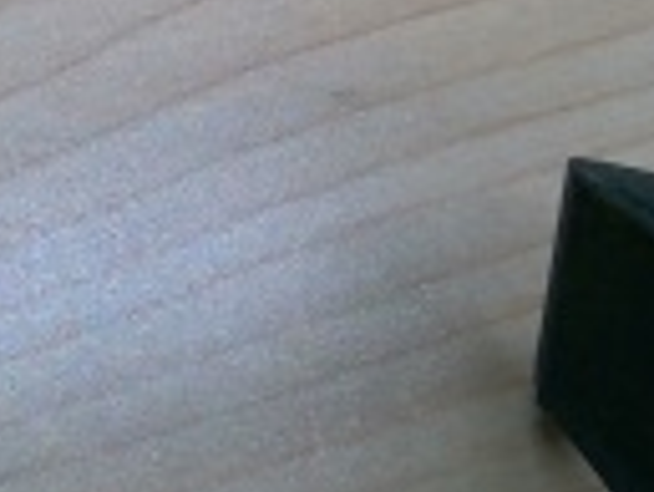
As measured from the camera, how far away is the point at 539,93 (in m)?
0.13

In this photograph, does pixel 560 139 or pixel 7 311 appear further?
pixel 560 139

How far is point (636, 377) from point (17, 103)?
6.5cm

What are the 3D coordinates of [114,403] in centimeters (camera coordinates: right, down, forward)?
(-2.0, 1.5, 10.3)

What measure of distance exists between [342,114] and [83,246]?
1.30 inches

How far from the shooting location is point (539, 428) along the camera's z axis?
4.47 inches

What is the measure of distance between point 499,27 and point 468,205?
2.5 centimetres

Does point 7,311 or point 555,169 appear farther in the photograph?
point 555,169

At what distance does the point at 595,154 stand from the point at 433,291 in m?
0.03

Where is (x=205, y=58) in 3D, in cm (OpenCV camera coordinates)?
(-1.4, -2.1, 12.3)

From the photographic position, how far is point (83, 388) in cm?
10.3

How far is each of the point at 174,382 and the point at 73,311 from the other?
0.039ft

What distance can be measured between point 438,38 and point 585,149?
0.02m

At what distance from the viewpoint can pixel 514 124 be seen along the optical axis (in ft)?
0.42

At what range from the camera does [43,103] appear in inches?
4.52

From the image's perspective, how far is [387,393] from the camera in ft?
0.36

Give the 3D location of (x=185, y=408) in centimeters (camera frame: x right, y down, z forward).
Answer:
(-1.4, 1.5, 10.5)

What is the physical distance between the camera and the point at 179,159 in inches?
4.58

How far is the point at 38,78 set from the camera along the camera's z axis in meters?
0.12

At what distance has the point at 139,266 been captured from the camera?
4.32 inches
